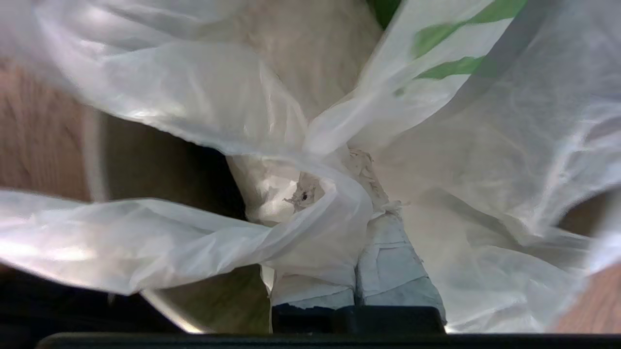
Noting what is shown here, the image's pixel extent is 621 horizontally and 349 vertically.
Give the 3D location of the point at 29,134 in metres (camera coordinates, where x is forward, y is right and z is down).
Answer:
(0.396, -0.361, -0.053)

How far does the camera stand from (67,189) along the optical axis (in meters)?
0.424

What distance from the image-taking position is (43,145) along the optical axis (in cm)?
40.1

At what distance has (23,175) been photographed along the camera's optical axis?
414 mm

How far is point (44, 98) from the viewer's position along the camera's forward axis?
1.261ft

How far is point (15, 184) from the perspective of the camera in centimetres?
41.8

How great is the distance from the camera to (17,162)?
40.7 cm

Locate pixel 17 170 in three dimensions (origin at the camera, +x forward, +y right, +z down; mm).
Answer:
(411, -390, -7)

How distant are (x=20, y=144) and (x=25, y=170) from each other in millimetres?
35

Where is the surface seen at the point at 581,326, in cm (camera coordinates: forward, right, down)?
(53.9, 47.0, 26.3)

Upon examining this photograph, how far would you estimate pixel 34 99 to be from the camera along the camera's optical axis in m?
0.384

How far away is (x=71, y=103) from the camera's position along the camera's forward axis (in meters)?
0.388

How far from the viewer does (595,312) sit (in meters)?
0.537
